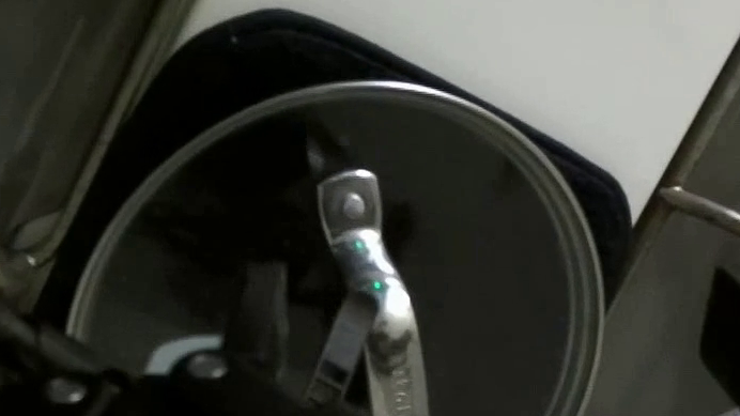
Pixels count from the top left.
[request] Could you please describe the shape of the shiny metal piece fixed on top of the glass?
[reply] It is a curved, arching strip with a flattened end.
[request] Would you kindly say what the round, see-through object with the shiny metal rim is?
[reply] It is a glass lid, like one for a pot or pan.
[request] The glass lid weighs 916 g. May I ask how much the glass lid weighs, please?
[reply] The glass lid weighs 916 g.
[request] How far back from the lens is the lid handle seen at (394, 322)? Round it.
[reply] 20 cm
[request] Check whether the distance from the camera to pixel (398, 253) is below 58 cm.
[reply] Yes
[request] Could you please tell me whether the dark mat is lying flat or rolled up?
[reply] Lying flat
